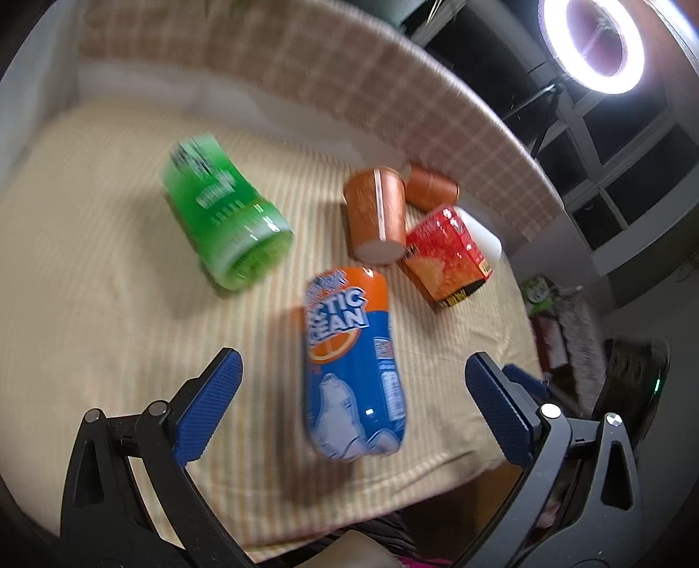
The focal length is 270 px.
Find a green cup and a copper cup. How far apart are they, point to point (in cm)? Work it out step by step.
Green cup: pixel (239, 233), depth: about 15.1 cm
Copper cup: pixel (375, 194), depth: about 25.8 cm
Gap across the image: about 10.7 cm
Depth gap = 25.8 - 15.1 = 10.7 cm
Total distance = sqrt(gap across the image^2 + depth gap^2) = sqrt(10.7^2 + 10.7^2) = 15.1 cm
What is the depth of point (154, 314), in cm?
14.9
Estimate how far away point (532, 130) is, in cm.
105.6
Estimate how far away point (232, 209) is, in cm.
15.4
